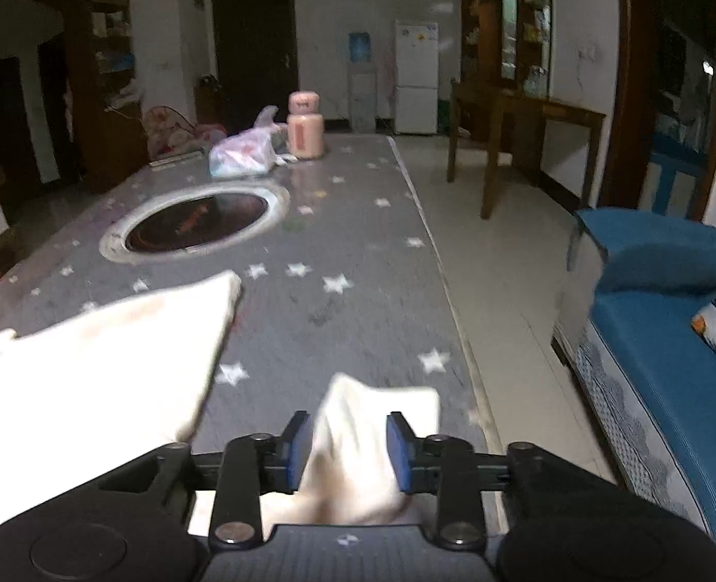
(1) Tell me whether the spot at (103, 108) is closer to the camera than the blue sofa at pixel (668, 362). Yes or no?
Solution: no
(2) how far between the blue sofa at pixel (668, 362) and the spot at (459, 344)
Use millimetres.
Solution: 784 mm
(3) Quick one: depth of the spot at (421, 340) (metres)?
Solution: 0.316 m
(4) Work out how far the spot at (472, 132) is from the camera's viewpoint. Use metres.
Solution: 4.075 m
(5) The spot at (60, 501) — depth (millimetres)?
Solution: 47 mm
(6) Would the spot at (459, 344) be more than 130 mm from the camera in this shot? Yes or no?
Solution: yes
